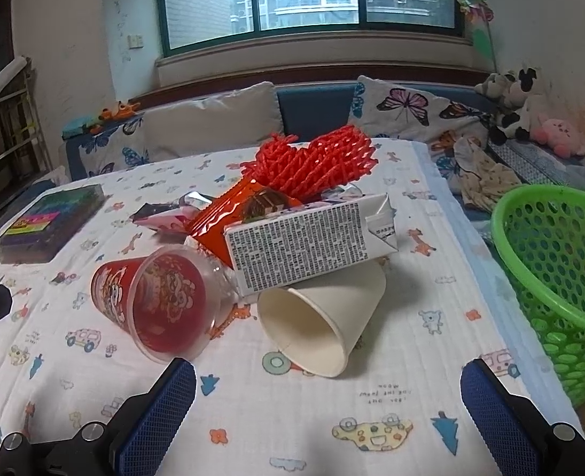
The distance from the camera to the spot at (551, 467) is 4 centimeters.
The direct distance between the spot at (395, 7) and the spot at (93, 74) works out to 187 centimeters.
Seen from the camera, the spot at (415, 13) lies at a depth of 170 centimeters.
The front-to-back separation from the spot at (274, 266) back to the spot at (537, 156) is 74 centimeters.
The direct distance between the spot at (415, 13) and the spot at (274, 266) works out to 229 centimeters.
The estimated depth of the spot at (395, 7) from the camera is 170 centimeters.
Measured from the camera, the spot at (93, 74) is 141 centimeters away.
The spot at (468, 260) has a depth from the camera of 30 centimeters.
